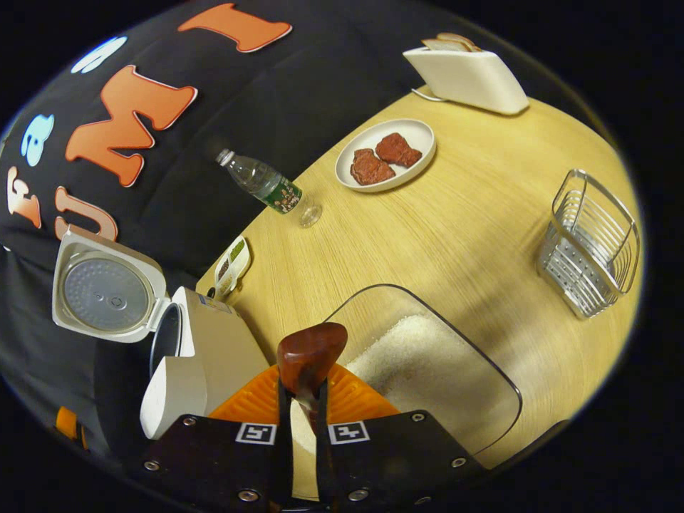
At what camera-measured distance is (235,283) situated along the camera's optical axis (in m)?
0.51

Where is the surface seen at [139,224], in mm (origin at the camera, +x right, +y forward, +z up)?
(-609, 484, 121)

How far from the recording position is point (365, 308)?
10.83 inches

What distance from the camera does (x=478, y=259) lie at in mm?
216

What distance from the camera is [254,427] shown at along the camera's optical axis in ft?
0.19

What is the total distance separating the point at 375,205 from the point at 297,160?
0.33 meters

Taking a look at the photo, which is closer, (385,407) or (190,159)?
(385,407)

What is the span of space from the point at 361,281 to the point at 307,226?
7.60 inches

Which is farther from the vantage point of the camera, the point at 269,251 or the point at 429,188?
the point at 269,251

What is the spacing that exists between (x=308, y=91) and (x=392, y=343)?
1.963ft

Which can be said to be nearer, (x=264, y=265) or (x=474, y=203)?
(x=474, y=203)

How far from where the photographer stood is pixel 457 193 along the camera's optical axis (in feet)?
0.87

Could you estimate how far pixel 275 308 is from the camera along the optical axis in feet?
1.27

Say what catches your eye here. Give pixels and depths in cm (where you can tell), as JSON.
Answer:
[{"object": "dark wooden spoon", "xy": [309, 353]}, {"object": "rice cooker", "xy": [202, 356], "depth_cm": 18.7}, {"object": "wooden table", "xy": [448, 214], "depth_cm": 26.4}, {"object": "small seasoning dish", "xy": [231, 260], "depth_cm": 57.7}, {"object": "wire chopstick holder", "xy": [591, 246]}, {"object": "water bottle", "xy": [263, 184]}]

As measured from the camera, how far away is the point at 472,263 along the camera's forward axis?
0.719ft

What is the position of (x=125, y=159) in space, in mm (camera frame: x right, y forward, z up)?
(-536, 328, 301)

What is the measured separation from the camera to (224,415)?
6.7 centimetres

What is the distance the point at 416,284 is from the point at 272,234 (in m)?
0.38
